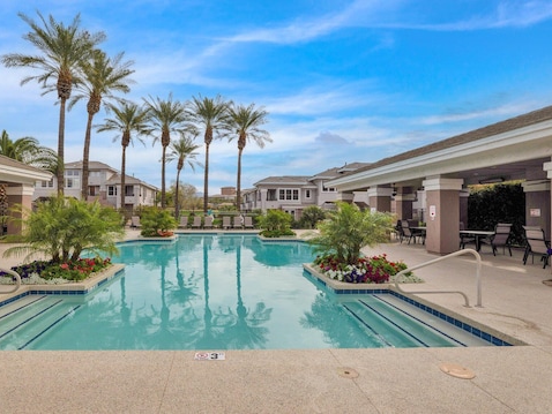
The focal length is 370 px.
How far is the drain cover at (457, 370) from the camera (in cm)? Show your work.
Edge pixels: (440, 367), (475, 376)
Physical span ≈ 37.7 cm
Span in pixels = √((475 - 440)² + (376 - 367)²) = 36 px
Depth = focal length × physical span / span in pixels = 370 × 37.7 / 36 = 387.5 cm
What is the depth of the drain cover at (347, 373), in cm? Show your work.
Edge pixels: (336, 371), (358, 374)
Physical span ≈ 23.0 cm
Span in pixels = √((358 - 336)² + (374 - 371)²) = 22 px
Depth = focal length × physical span / span in pixels = 370 × 23.0 / 22 = 386.8 cm
